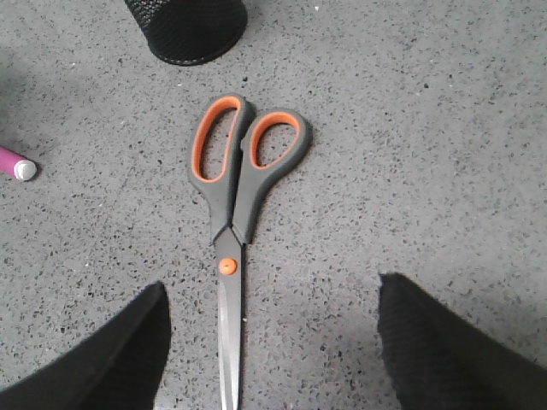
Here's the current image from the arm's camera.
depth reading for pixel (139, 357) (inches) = 3
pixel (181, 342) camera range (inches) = 9
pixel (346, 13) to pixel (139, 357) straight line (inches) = 12
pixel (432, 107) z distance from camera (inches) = 11
